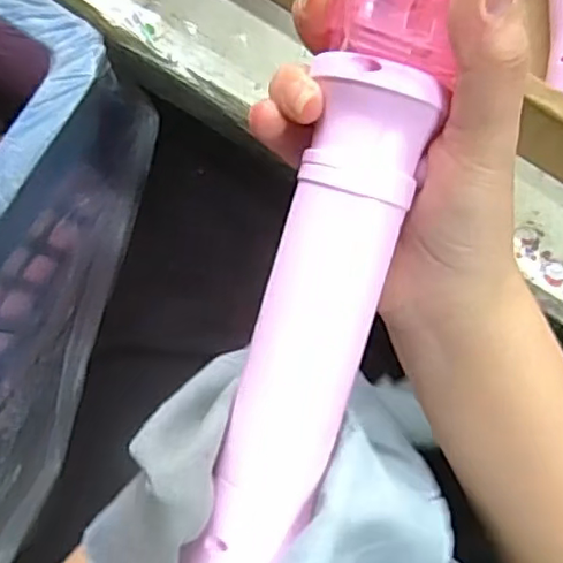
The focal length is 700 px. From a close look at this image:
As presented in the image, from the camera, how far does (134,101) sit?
46.0 centimetres

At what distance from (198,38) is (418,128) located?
21.7 cm

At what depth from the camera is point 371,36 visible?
0.204 m

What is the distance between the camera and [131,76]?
0.452 metres

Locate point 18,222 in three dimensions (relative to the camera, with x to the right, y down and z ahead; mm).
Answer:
(-142, -32, 384)

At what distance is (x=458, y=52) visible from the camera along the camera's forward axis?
0.639 ft

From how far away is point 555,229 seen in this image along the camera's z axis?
0.374m

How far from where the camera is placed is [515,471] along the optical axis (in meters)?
0.269

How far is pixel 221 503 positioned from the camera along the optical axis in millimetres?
229

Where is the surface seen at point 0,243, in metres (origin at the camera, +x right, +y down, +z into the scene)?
(-0.150, -0.020, 0.377)

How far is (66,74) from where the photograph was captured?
0.367 meters

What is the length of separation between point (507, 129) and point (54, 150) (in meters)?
0.250

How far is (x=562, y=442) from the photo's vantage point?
25.7 centimetres

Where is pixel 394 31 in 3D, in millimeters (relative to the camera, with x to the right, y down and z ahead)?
(33, -73, 202)

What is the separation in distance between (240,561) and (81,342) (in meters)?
0.334

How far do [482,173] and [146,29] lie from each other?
9.76 inches
